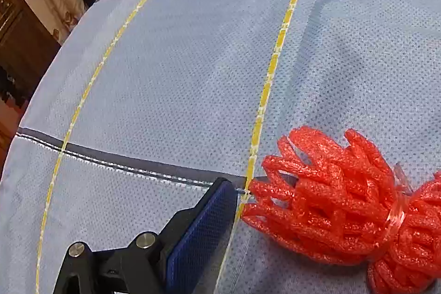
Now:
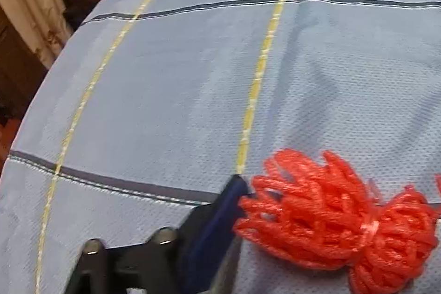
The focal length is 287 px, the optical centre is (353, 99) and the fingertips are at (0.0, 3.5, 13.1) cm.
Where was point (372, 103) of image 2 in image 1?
[400, 82]
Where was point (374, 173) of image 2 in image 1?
[401, 157]
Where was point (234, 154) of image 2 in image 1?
[248, 133]
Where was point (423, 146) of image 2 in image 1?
out of view
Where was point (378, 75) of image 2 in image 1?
[406, 52]
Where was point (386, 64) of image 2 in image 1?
[415, 41]
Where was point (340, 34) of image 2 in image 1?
[366, 9]
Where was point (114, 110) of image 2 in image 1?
[124, 85]
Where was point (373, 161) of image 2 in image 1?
[399, 144]
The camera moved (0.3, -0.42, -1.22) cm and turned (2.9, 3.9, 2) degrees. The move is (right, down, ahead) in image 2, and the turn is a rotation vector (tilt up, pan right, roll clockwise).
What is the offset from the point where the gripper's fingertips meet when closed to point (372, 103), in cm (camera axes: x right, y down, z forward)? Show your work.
Same point in image 1: (400, 82)
Lens distortion: small
With the camera's turn undone = (400, 82) rotated by (-2.9, -3.9, -2) degrees = (380, 95)
Disparity in x = 380 - 372 = 8 px, too small to triangulate
Depth by eye ~ 15.8 cm
Right of the camera = (x - centre x) * depth / focal length = (372 - 353) * 15.8 / 287 = 1.0 cm
Down from the camera = (y - centre y) * depth / focal length = (103 - 99) * 15.8 / 287 = 0.2 cm
From the fingertips = (right, down, depth) - fingertips = (1.0, 0.2, 15.8) - (0.0, 3.5, 13.1) = (1.0, -3.3, 2.7) cm
If I closed now, would that point be between the fingertips? no
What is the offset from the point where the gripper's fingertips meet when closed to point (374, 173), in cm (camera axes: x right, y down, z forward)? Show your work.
Same point in image 1: (401, 157)
Lens distortion: small
With the camera's turn undone = (401, 157) rotated by (-2.9, -3.9, -2) degrees = (384, 170)
Disparity in x = 384 - 374 = 10 px
Pixels from centre = 384 - 353 = 31 px
Depth = (focal length * move right - pixels from centre * move ahead) / disparity = (287 * 0.3 - 31 * (-1.22)) / 10 = (86.1 - (-37.82)) / 10 = 123.92 / 10 = 12.4 cm
Right of the camera = (x - centre x) * depth / focal length = (374 - 353) * 12.4 / 287 = 0.9 cm
Down from the camera = (y - centre y) * depth / focal length = (173 - 99) * 12.4 / 287 = 3.2 cm
From the fingertips = (right, down, depth) - fingertips = (0.9, 3.2, 12.4) - (0.0, 3.5, 13.1) = (0.9, -0.3, -0.7) cm
If I closed now, would that point be between the fingertips? yes
